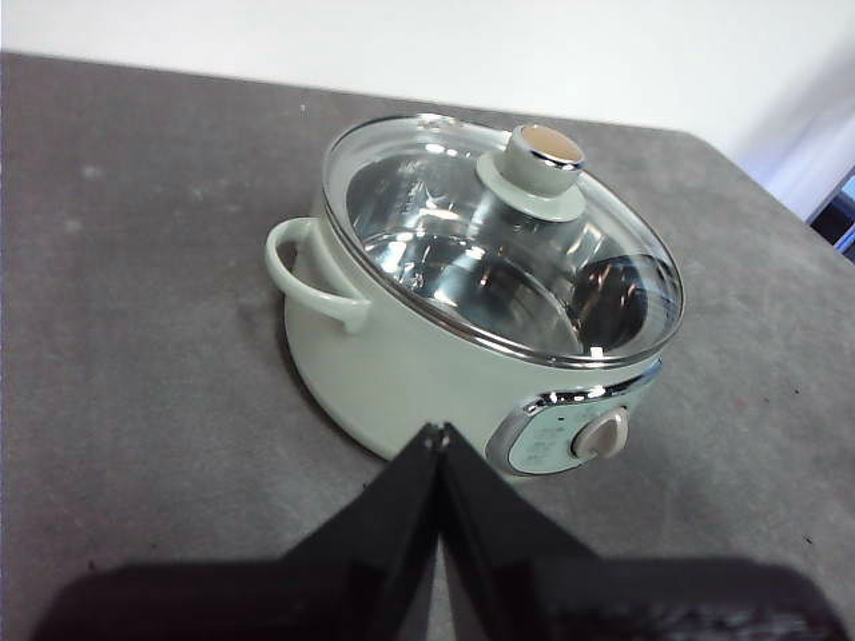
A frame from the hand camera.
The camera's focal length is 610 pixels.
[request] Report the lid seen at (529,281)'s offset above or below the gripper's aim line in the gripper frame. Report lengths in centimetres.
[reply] 6.2 down
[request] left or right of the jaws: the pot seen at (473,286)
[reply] right
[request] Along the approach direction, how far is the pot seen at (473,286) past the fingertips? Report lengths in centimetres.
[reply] 34.0
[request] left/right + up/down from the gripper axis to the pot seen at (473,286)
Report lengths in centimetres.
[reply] 2.8 right, then 6.9 down
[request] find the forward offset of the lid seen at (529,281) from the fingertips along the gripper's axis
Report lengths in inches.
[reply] 13.1
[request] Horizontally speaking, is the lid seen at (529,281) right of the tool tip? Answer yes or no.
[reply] Yes.
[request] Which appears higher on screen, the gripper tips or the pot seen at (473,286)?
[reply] The pot seen at (473,286).
